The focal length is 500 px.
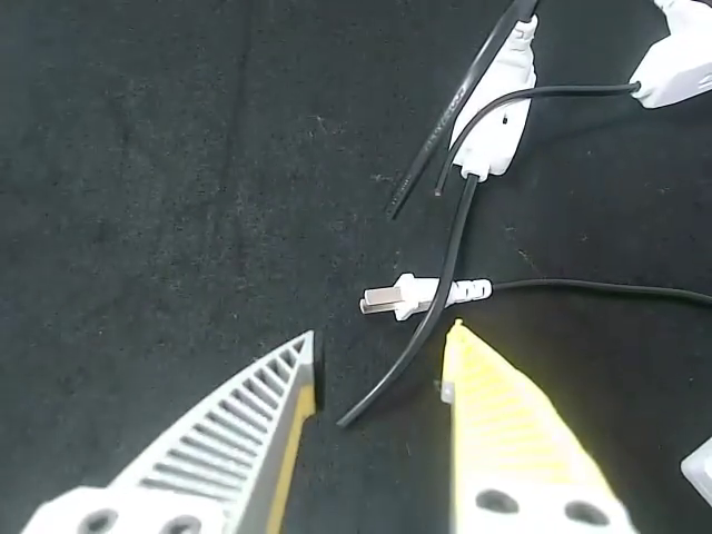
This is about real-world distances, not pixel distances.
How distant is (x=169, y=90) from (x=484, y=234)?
16.8 cm

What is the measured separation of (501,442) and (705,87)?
0.24 m

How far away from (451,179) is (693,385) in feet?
0.42

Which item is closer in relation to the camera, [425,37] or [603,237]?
[603,237]

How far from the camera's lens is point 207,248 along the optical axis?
0.732ft

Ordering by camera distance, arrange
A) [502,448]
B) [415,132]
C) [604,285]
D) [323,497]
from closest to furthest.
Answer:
[502,448] → [323,497] → [604,285] → [415,132]

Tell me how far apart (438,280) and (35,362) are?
168mm

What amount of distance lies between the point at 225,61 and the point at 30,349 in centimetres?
16.1

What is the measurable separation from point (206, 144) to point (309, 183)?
5.4cm

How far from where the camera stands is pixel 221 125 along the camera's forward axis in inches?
9.63

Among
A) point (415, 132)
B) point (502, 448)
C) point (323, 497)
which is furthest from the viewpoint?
point (415, 132)

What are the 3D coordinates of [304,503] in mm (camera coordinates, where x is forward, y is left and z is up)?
(189, 15, -90)

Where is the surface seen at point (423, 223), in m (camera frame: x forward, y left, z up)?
(0.226, -0.035, 0.017)

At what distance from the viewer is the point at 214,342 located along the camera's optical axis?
0.688 ft

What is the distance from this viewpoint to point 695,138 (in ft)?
0.78

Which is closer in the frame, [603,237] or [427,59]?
[603,237]

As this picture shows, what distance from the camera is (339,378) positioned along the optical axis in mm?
204

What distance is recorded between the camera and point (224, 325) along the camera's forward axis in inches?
8.33

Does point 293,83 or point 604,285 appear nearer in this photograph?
point 604,285

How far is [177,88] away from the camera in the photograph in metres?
0.25

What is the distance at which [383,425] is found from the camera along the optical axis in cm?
19.8

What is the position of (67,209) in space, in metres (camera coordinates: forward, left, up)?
(0.231, 0.126, 0.023)

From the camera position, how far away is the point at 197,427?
0.301 feet
